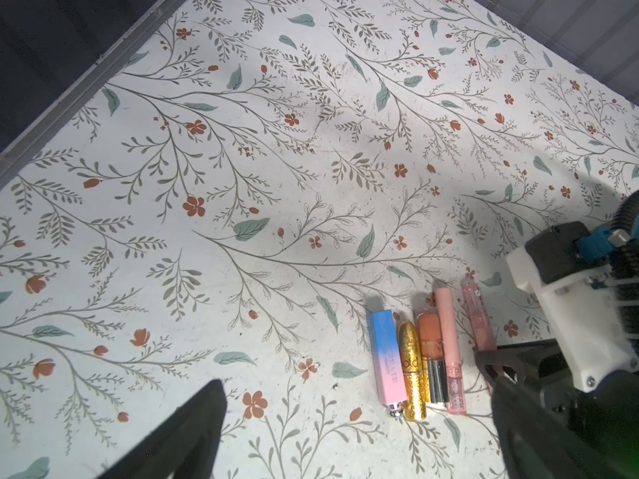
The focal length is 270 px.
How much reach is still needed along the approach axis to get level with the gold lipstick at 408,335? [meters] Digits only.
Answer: 0.115
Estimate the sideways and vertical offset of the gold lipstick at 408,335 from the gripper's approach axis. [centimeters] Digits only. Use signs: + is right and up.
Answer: (+4.6, -9.1)
